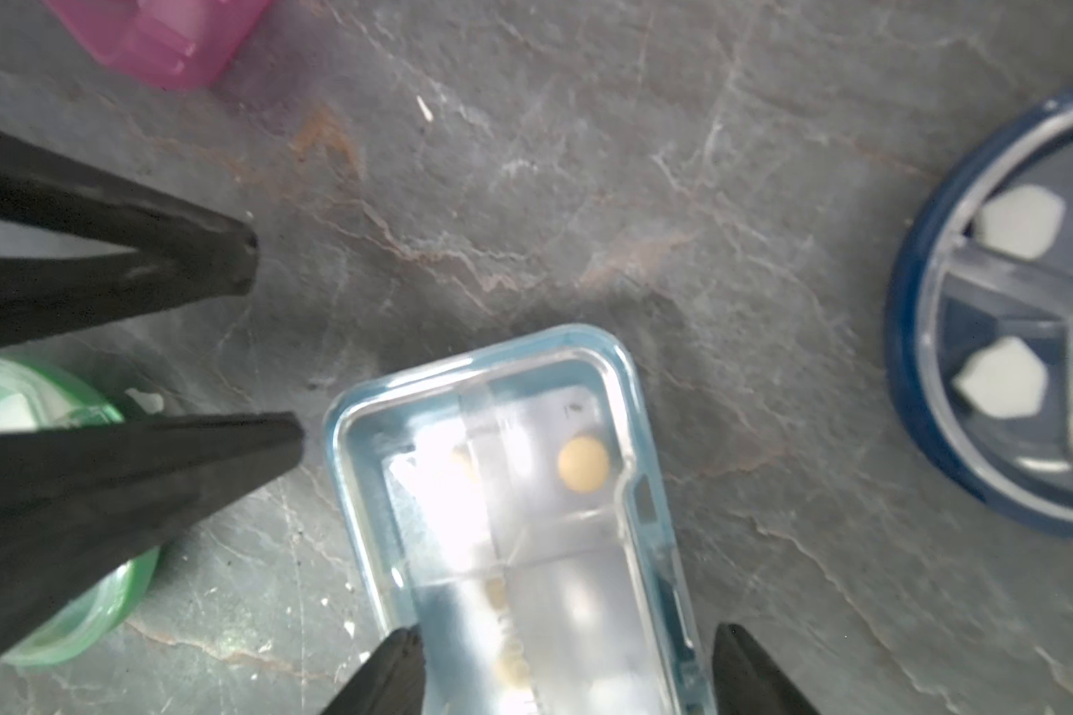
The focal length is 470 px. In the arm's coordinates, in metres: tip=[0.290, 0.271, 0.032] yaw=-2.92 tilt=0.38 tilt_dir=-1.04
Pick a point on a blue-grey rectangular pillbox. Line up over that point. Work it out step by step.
Blue-grey rectangular pillbox: at (535, 546)
Where the gripper would land: (577, 609)
Offset right in the image ≈ -0.009 m
Offset up in the image ≈ 0.013 m
Image right, in the arm's axes = (cos(yaw), sin(yaw)) = (cos(-2.92), sin(-2.92)) = (-0.976, -0.220)
Image up, in the arm's axes = (-sin(yaw), cos(yaw)) = (0.220, -0.976)
Move = offset right · image right + offset up · image up = -0.009 · (-0.976, -0.220) + 0.013 · (0.220, -0.976) = (0.012, -0.011) m
Goal = tip + move = (0.290, 0.271) + (0.012, -0.011) = (0.302, 0.260) m
Distance to move = √(0.012² + (-0.011)²) = 0.016 m
Lined up before the move (within 0.02 m)? 0.016 < 0.02, so yes
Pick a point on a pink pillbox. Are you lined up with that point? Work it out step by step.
Pink pillbox: at (161, 13)
Where the gripper would land: (577, 609)
Offset right in the image ≈ -0.082 m
Offset up in the image ≈ 0.117 m
Image right, in the arm's axes = (cos(yaw), sin(yaw)) = (cos(-2.92), sin(-2.92)) = (-0.976, -0.220)
Image up, in the arm's axes = (-sin(yaw), cos(yaw)) = (0.220, -0.976)
Move = offset right · image right + offset up · image up = -0.082 · (-0.976, -0.220) + 0.117 · (0.220, -0.976) = (0.106, -0.096) m
Goal = tip + move = (0.290, 0.271) + (0.106, -0.096) = (0.396, 0.175) m
Distance to move = √(0.106² + (-0.096)²) = 0.143 m
Lined up (within 0.02 m)? 0.143 ≥ 0.02, so no
